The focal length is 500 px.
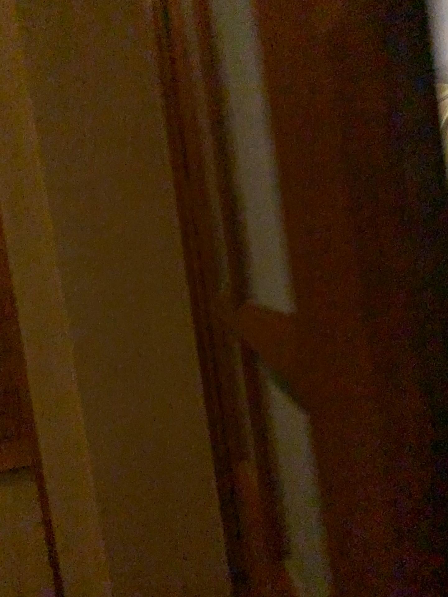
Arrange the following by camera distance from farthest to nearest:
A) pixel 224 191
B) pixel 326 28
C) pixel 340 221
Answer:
1. pixel 224 191
2. pixel 340 221
3. pixel 326 28

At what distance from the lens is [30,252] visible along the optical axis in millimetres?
1470

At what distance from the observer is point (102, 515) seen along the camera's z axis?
1390mm

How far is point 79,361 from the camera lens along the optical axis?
138 centimetres

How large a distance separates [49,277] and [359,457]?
4.45 ft

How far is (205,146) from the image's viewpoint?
0.90 m

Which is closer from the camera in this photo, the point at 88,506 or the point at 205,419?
the point at 205,419

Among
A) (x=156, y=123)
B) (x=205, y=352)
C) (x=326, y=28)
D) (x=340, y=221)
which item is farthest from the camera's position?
(x=156, y=123)

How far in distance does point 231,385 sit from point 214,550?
608 mm

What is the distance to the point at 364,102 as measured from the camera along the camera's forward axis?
243 mm

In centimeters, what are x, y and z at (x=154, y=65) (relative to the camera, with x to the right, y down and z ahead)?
(-16, -54, 119)

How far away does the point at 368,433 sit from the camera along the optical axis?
0.23 m

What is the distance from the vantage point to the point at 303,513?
0.74 metres

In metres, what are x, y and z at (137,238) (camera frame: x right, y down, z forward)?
(-0.23, -0.15, 1.35)

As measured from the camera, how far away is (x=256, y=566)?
1246 mm

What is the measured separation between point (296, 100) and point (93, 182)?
122 centimetres

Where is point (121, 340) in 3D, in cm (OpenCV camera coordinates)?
(-28, 13, 137)

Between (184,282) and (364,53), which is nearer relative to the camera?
(364,53)

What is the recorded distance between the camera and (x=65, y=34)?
131 cm

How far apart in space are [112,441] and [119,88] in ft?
3.14

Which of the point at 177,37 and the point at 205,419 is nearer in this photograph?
the point at 177,37

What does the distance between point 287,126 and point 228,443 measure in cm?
98

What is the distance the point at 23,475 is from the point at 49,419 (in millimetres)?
466
